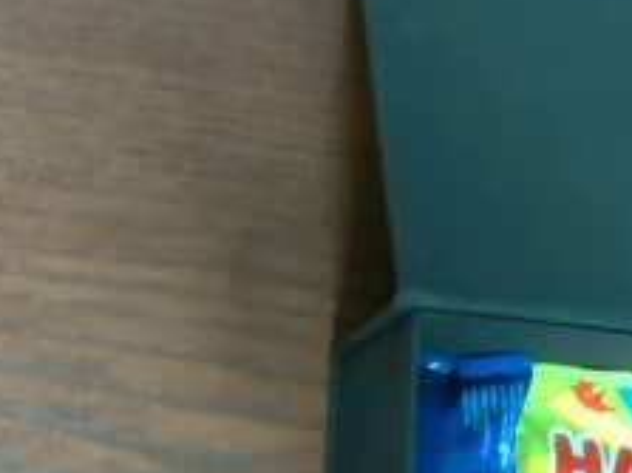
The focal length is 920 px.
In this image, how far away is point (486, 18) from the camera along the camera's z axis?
34.3cm

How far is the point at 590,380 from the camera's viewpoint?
0.315 m

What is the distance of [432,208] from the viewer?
0.269 meters

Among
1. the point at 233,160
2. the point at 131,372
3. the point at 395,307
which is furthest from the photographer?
the point at 233,160

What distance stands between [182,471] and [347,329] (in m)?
0.075

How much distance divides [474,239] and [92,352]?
132 mm

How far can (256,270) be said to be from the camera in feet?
1.062

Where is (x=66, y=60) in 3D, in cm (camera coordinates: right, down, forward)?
(-8.6, -6.0, 33.0)

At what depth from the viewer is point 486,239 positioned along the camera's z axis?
0.866 feet

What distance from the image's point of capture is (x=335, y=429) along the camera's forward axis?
1.007 ft

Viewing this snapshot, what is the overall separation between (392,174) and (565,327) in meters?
0.067

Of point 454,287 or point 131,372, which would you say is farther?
point 131,372

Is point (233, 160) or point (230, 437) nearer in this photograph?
point (230, 437)

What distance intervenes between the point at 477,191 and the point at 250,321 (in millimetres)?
92

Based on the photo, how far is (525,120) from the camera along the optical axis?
1.005 ft

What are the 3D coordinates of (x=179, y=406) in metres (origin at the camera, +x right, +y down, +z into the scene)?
(-0.045, 0.057, 0.305)

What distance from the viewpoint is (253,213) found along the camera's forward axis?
0.329 m

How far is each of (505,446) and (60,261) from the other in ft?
0.517

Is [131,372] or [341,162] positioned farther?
[341,162]

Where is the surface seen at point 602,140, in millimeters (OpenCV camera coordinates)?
(96, -32, 308)

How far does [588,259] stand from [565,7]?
133mm

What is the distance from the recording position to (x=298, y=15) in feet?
1.159

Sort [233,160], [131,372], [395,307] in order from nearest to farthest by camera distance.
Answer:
[395,307]
[131,372]
[233,160]
